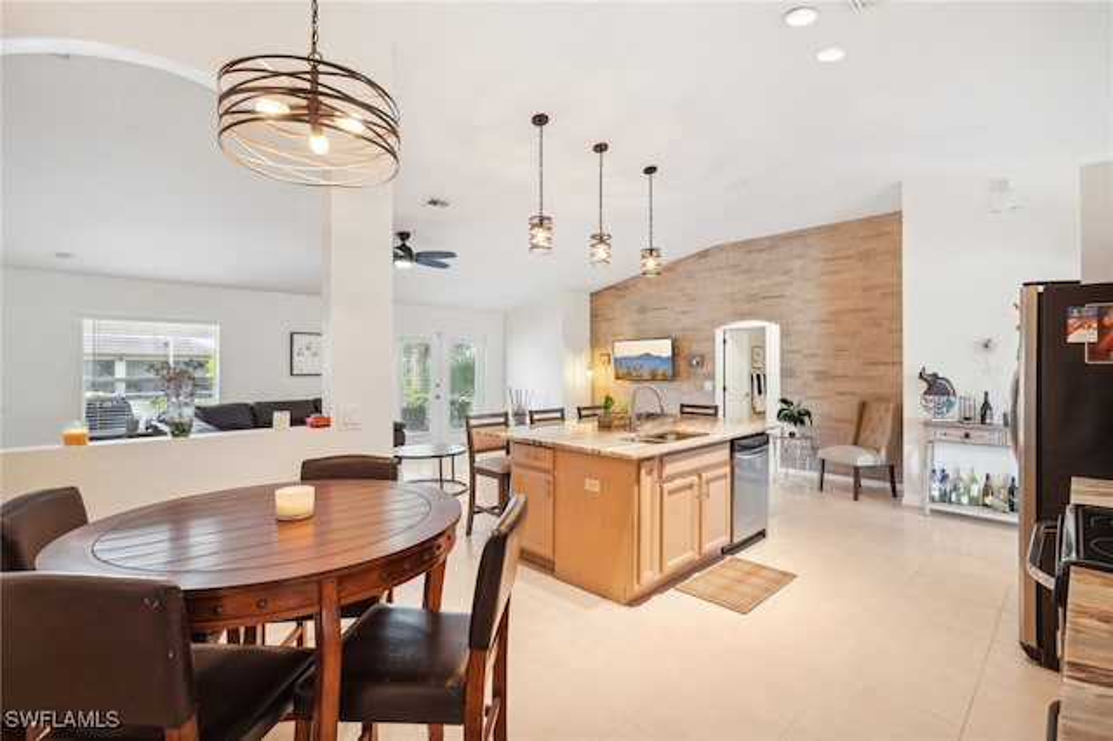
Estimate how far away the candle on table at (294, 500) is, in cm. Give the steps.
Edge pixels: (274, 502), (315, 502)
Actual span ≈ 13.0 cm
Span in the image = 315 − 274 = 41 px
Focal length ≈ 510 px
Distance from the camera = focal length × actual span / span in the image = 510 × 13.0 / 41 = 161.7 cm
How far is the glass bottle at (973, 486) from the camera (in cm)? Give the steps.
Edge pixels: (974, 467), (974, 505)
Actual span ≈ 34.6 cm
Span in the image = 505 − 467 = 38 px
Distance from the camera = focal length × actual span / span in the image = 510 × 34.6 / 38 = 464.4 cm
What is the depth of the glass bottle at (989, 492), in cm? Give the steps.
Edge pixels: (988, 473), (989, 508)
Actual span ≈ 31.4 cm
Span in the image = √((989 − 988)² + (508 − 473)²) = 35 px
Distance from the camera = focal length × actual span / span in the image = 510 × 31.4 / 35 = 457.5 cm
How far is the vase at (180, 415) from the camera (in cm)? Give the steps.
Edge pixels: (181, 394), (179, 437)
Actual span ≈ 21.5 cm
Span in the image = √((181 − 179)² + (437 − 394)²) = 43 px
Distance from the camera = focal length × actual span / span in the image = 510 × 21.5 / 43 = 255.0 cm
